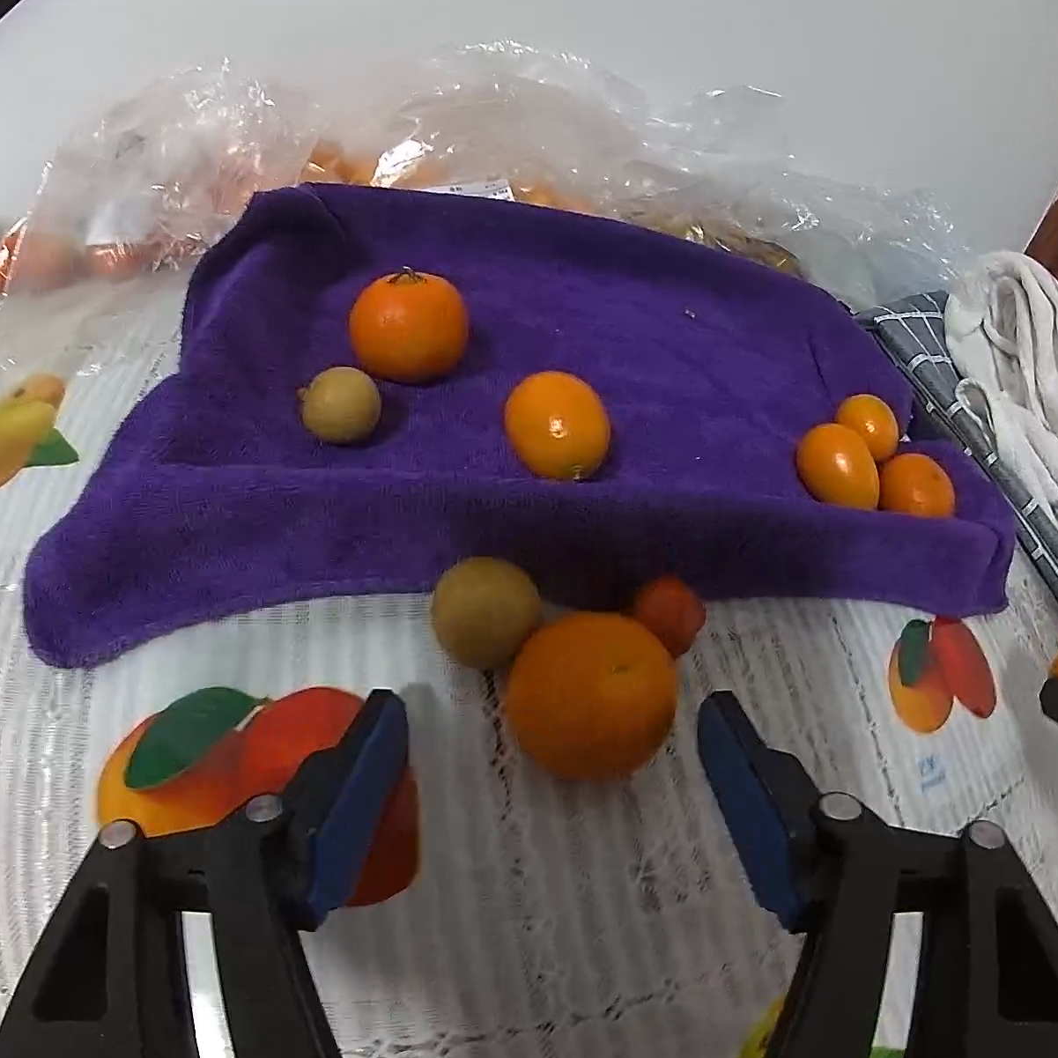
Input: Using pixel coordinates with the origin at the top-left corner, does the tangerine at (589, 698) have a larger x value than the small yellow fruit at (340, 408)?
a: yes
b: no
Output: a
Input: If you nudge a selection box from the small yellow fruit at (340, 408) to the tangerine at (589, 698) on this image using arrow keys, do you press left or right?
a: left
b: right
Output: b
